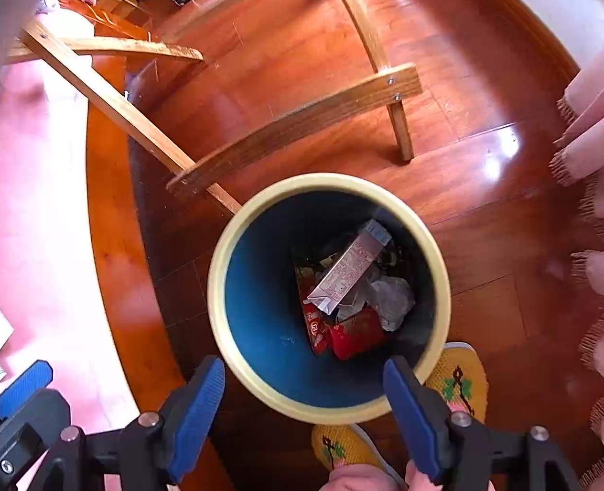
(1) Using depth, how far is the spot at (551, 271) from the carton at (346, 275)?
[A] 67.5 cm
[B] 37.6 cm
Solution: B
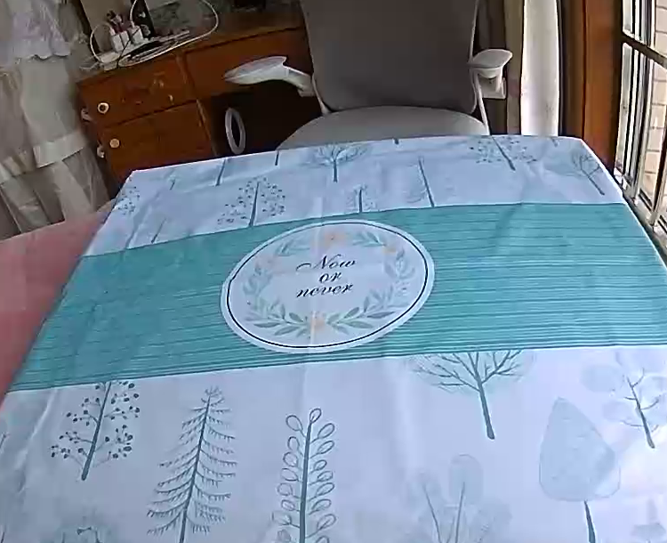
(2) Using depth, how far is the spot at (655, 167) from the spot at (402, 358)?
[A] 103.8 cm
[B] 50.5 cm
Solution: A
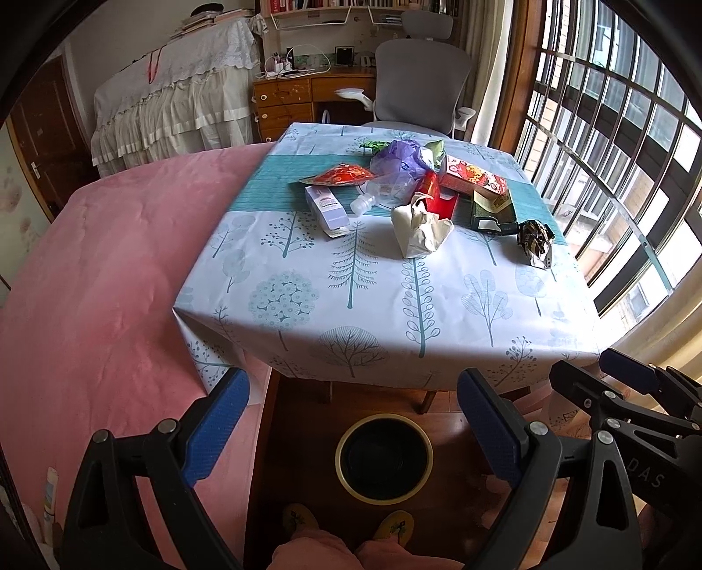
(3) Using depth, how far is the crumpled white paper wad at (418, 228) from the tree-printed tablecloth at (352, 285)?
[A] 10.9 cm
[B] 6.8 cm
[C] 17.5 cm
Solution: A
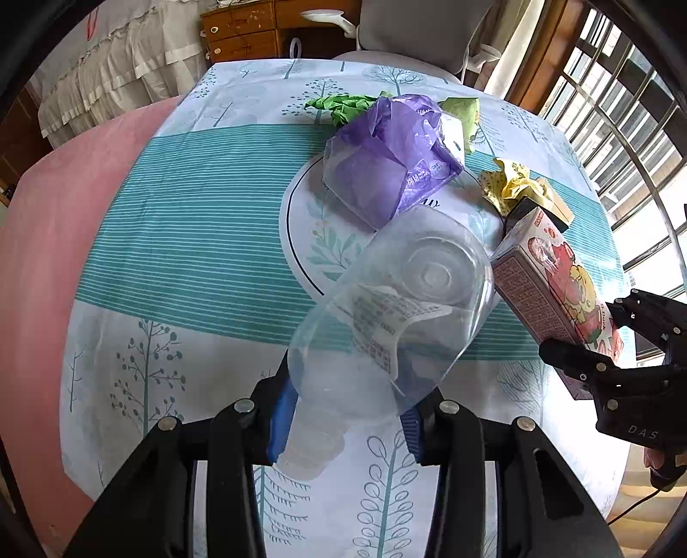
(4) Using depth, how far is the spot at (313, 371) from the teal tree-print cloth at (193, 214)?
[A] 36.8 cm
[B] 18.9 cm
[C] 71.6 cm
[D] 9.7 cm
Solution: B
